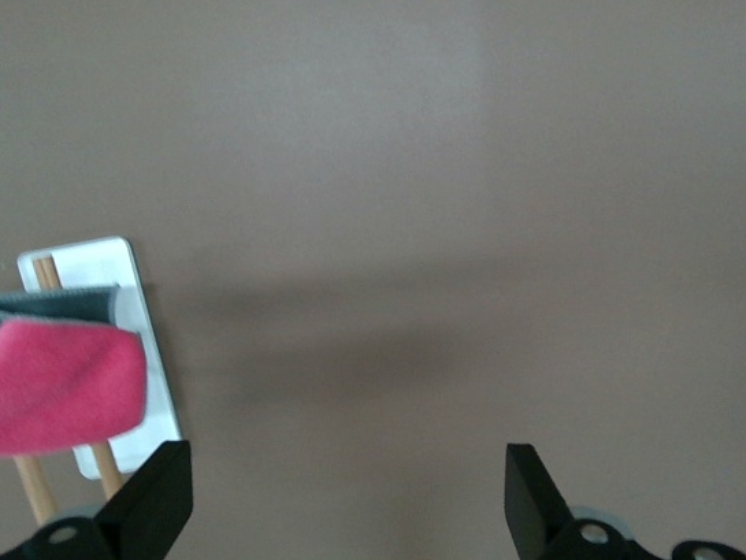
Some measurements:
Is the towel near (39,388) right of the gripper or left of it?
Left.
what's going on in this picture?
a pink cloth and a dark grey-green one hang over wooden rods beside a pale board on a plain brownish surface, with two black gripper fingers at the bottom.
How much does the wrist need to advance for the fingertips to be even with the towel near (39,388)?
22.6 centimeters.
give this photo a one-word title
cloths
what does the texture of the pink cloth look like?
soft and fuzzy
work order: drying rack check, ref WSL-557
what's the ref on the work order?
the ref is WSL-557.
